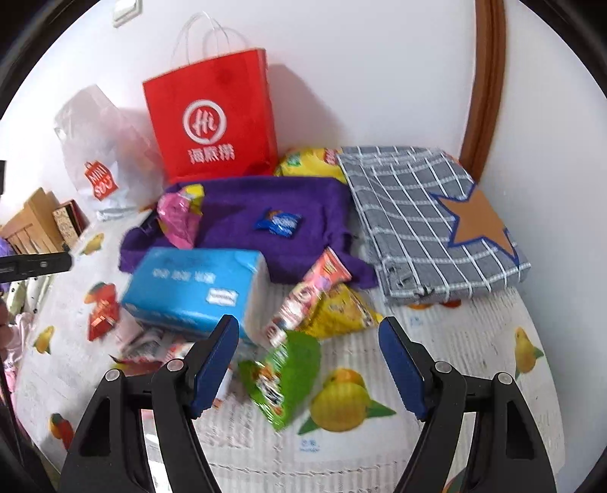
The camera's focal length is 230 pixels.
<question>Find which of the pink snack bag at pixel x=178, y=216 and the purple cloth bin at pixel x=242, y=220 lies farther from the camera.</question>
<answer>The purple cloth bin</answer>
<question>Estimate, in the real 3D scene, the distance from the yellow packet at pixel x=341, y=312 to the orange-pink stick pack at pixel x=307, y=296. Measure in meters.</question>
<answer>0.042 metres</answer>
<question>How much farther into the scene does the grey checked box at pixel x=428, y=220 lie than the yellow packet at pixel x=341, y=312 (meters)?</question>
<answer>0.121 metres</answer>
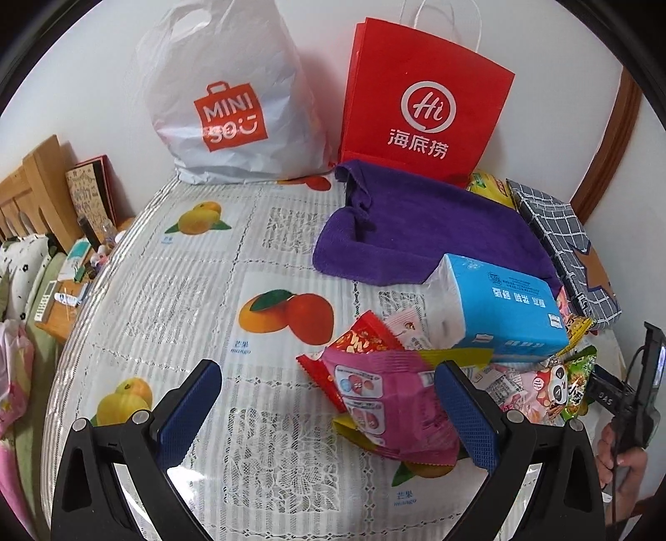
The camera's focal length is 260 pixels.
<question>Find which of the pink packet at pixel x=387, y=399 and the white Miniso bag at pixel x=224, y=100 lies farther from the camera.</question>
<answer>The white Miniso bag</answer>
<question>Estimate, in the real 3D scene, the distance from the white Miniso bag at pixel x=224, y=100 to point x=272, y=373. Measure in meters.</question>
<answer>0.320 metres</answer>
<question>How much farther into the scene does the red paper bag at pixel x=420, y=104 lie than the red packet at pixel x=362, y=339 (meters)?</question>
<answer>0.088 metres</answer>
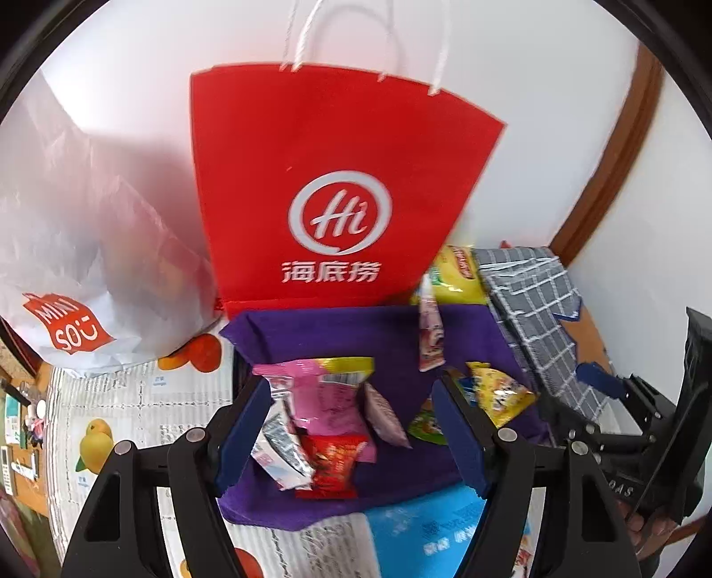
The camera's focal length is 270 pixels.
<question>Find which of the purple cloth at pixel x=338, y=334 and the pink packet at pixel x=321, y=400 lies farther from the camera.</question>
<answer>The purple cloth</answer>
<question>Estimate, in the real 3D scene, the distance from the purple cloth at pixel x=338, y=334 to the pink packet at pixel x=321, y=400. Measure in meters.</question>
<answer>0.116 metres</answer>
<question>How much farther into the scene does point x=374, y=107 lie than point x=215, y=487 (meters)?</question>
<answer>0.085 metres</answer>
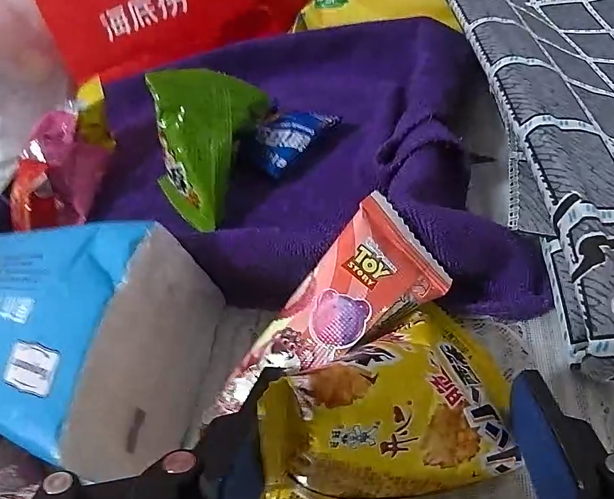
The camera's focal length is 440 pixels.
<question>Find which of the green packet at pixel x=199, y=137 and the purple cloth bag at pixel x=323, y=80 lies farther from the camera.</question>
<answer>The purple cloth bag</answer>
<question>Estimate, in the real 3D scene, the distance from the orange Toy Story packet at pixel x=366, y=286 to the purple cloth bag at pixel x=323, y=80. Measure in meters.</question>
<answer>0.205 metres</answer>
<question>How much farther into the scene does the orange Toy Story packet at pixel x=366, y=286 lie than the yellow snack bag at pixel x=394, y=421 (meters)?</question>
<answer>0.028 metres</answer>
